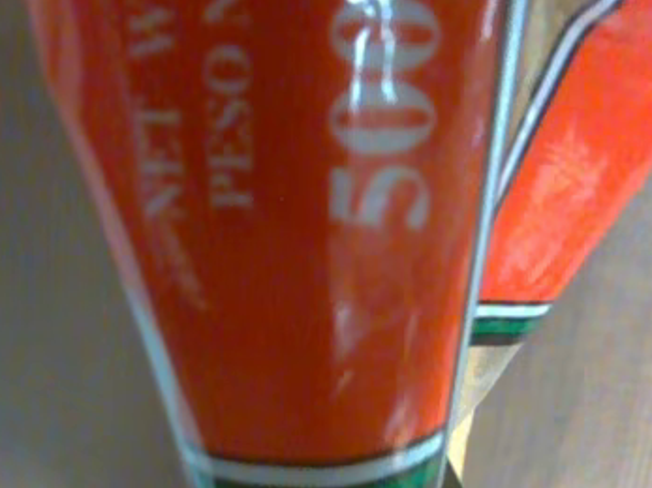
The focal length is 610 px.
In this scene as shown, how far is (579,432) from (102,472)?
18.4 centimetres

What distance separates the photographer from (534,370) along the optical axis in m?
0.209

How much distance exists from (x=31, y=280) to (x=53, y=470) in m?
0.080

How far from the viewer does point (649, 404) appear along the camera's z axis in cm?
20.3

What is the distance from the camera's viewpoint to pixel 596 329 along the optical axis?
202 millimetres

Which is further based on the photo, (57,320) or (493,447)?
(57,320)

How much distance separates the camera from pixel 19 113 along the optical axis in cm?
22.9

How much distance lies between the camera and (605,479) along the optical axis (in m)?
0.211

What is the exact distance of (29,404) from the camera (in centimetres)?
25.1

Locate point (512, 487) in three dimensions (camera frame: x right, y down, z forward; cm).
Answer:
(6.7, 8.7, 21.8)

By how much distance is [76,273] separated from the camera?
23.6 centimetres

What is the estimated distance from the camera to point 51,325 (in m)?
0.242

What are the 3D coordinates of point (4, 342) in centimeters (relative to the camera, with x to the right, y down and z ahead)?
(-12.9, 4.0, 24.8)

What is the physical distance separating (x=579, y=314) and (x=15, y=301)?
0.694ft

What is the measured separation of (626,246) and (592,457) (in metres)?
0.075

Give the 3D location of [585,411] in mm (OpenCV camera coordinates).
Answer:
(89, 58, 208)

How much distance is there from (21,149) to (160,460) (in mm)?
132

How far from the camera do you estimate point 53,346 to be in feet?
0.800
